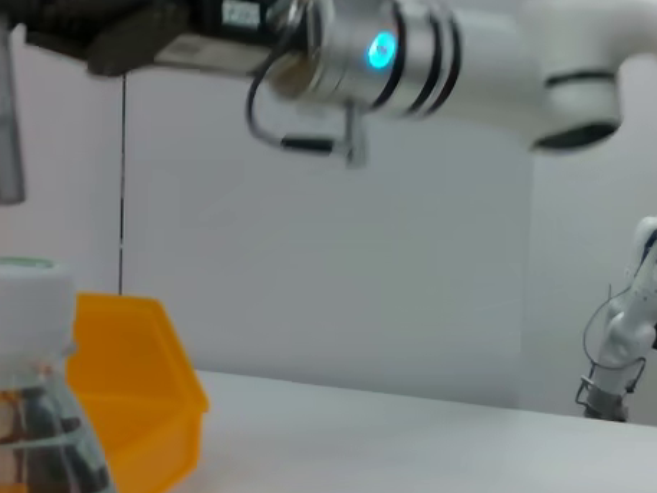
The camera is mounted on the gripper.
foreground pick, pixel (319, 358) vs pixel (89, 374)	pixel (89, 374)
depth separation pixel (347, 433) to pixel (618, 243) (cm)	165
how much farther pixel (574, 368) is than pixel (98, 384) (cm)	184
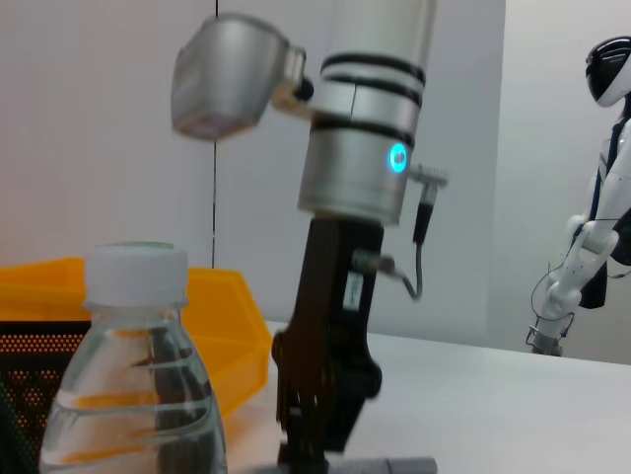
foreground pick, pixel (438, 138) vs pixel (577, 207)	pixel (438, 138)
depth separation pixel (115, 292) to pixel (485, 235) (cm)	59
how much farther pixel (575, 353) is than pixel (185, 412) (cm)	213
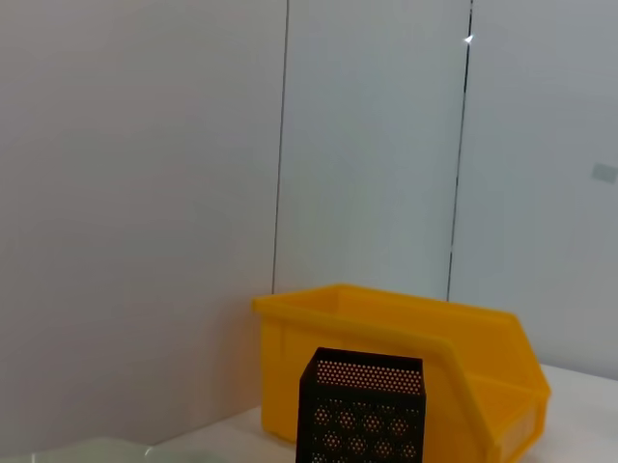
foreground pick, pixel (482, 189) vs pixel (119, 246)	pixel (119, 246)
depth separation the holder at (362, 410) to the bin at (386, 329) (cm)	9
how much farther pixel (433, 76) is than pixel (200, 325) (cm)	31
